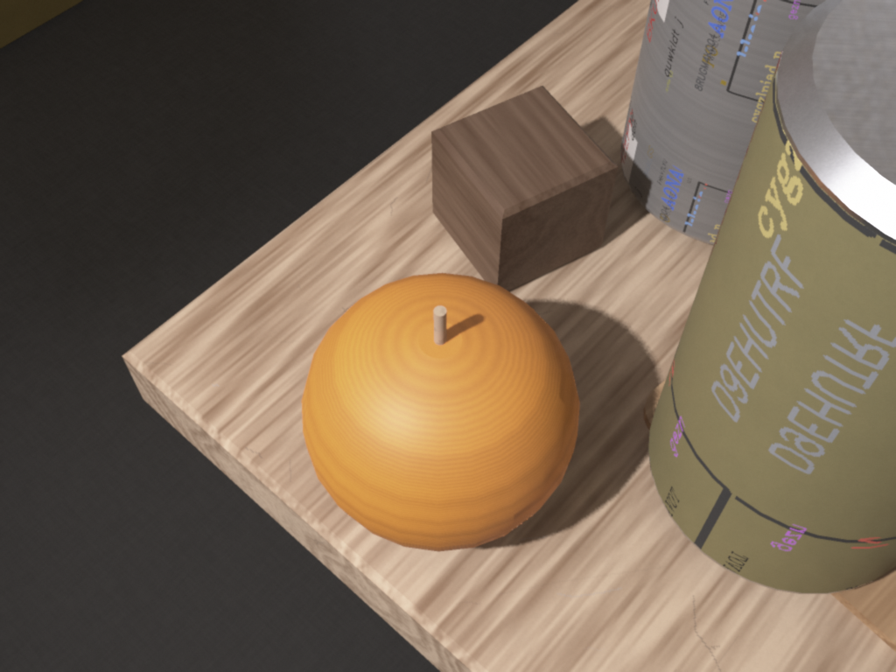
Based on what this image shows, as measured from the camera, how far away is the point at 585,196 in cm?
26.2

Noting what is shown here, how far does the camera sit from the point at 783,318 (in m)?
0.161

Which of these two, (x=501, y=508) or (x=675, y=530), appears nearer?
(x=501, y=508)

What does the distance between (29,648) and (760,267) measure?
40.12 inches

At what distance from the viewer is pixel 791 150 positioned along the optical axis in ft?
0.475

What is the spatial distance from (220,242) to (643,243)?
107.2 centimetres

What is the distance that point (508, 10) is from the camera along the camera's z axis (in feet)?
5.113

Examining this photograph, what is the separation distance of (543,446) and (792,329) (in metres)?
0.061

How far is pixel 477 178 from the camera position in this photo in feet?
0.838

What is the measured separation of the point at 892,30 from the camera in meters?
0.151

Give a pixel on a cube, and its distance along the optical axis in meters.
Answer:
[521,187], 0.253 meters

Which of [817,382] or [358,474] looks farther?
[358,474]

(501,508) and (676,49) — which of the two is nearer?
(501,508)

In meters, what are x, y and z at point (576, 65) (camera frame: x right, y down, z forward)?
(0.042, -0.090, 0.331)

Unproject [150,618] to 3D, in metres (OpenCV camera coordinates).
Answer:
(-0.305, 0.288, 1.022)

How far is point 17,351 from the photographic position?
120.3 cm

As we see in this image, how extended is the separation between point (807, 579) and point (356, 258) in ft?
0.477

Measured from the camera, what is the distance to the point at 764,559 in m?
0.214
